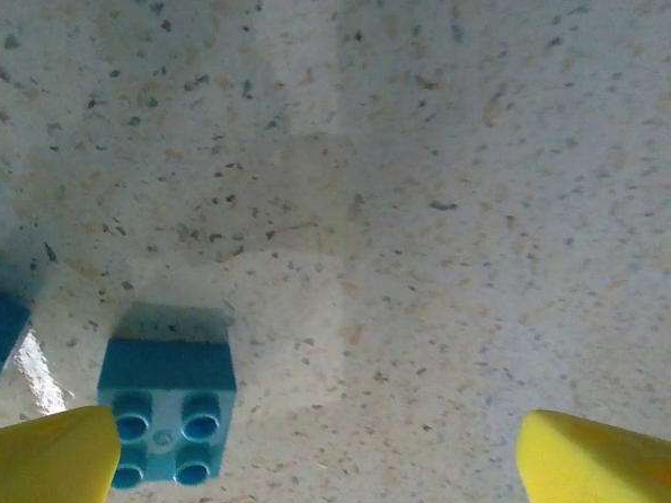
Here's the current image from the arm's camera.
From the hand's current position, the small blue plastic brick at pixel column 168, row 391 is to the left.
